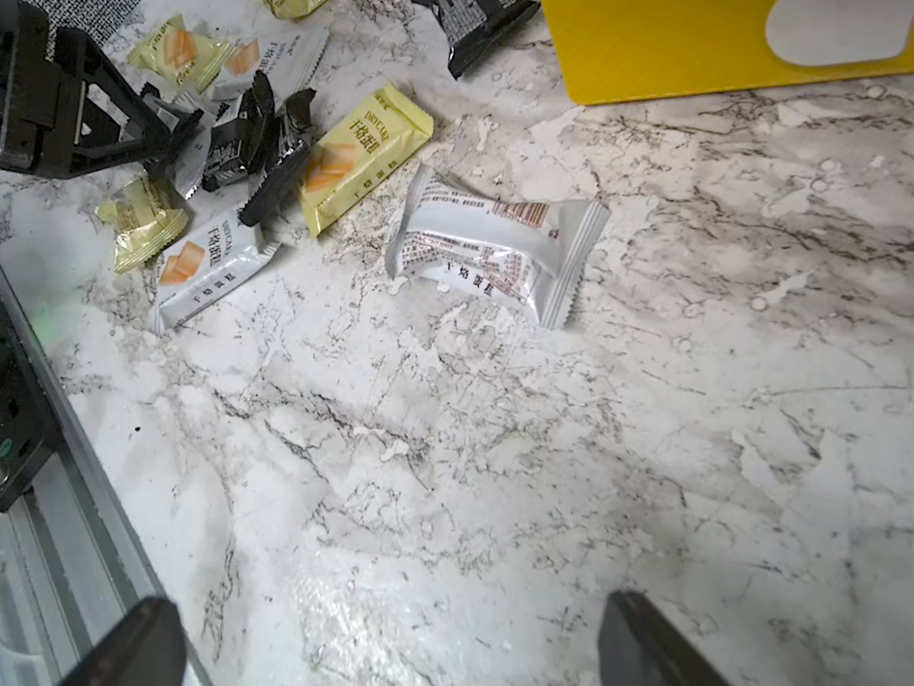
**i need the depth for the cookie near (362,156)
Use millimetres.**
Approximately 301 millimetres.

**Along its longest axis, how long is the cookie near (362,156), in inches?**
About 3.1 inches.

